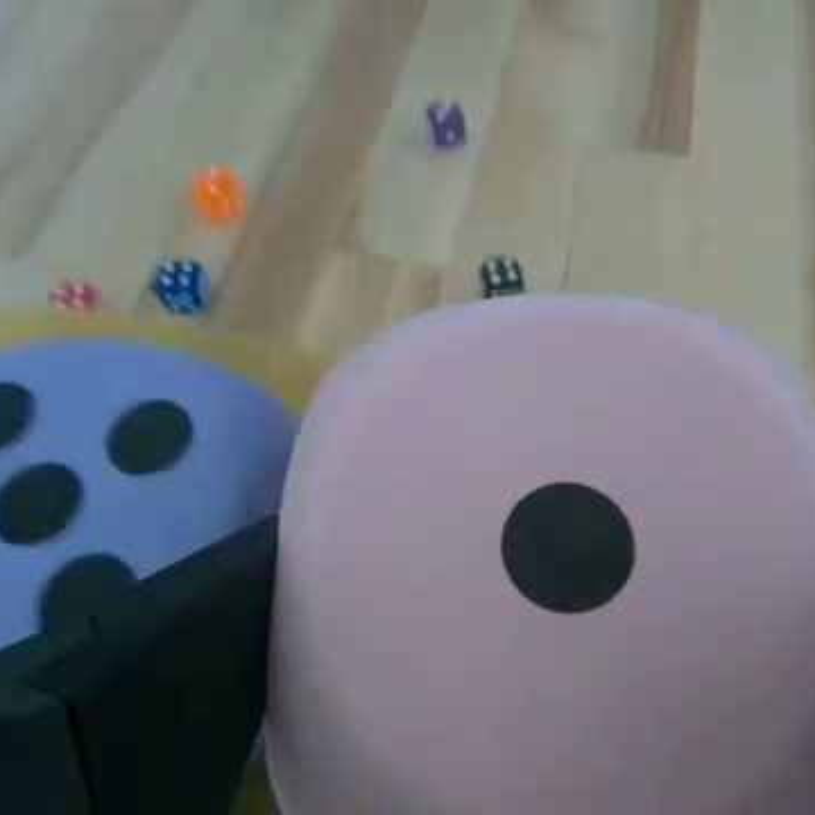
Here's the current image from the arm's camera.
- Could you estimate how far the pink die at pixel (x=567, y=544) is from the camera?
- 9.0 cm
